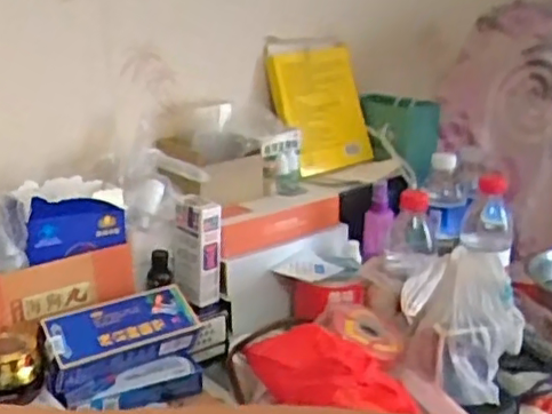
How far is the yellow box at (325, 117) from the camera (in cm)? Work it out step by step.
Opposite edges: (302, 48), (330, 171)
Real size ≈ 18.3 cm
Apparent size = √((330 - 302)² + (171 - 48)²) = 126 px
Focal length ≈ 670 px
Depth = focal length · real size / apparent size = 670 · 18.3 / 126 = 97.3 cm
